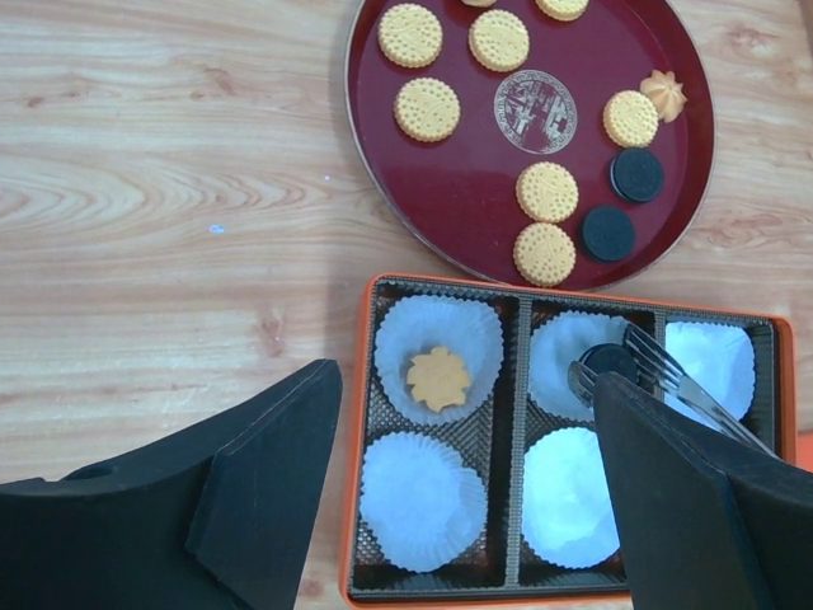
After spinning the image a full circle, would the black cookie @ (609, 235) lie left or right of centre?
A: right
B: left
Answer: A
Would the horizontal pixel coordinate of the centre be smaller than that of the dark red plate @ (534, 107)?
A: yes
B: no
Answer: A
